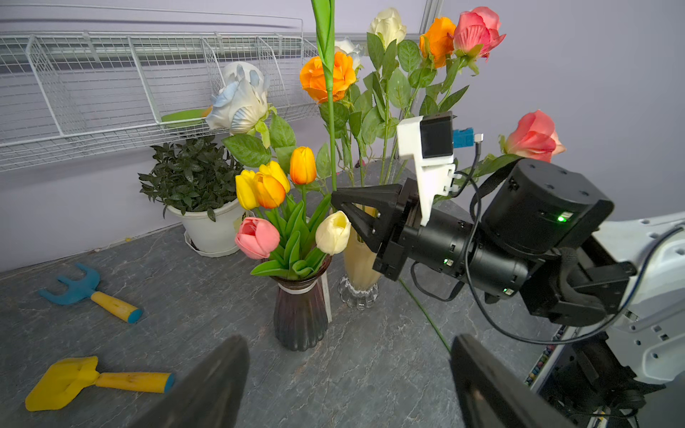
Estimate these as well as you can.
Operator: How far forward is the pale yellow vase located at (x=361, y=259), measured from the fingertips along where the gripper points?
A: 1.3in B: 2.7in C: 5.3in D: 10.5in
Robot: D
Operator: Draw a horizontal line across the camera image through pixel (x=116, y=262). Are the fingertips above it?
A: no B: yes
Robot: A
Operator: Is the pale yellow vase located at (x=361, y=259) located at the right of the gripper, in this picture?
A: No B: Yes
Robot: B
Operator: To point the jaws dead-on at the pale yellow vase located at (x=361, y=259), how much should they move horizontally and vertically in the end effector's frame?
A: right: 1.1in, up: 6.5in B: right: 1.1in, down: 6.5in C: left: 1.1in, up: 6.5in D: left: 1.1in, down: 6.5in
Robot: B
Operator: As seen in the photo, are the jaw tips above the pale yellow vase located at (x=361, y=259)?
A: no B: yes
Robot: A
